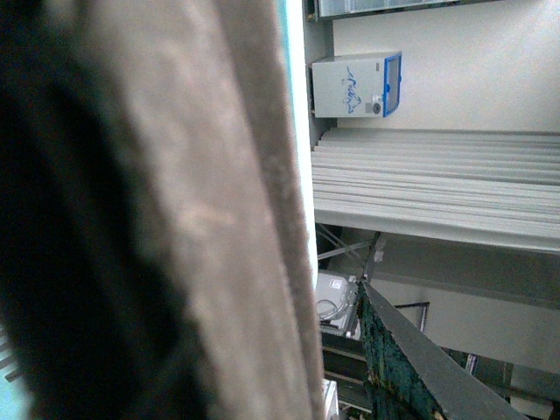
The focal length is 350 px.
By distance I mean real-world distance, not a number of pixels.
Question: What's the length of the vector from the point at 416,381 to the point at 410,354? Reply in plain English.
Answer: Straight-line distance, the point at 416,381 to the point at 410,354: 0.5 cm.

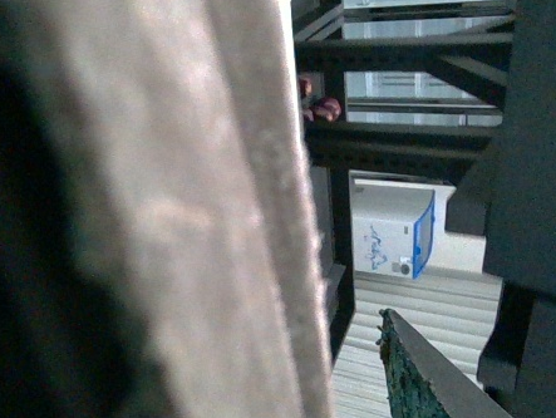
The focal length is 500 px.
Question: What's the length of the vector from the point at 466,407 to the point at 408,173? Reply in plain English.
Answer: Straight-line distance, the point at 466,407 to the point at 408,173: 78.1 cm.

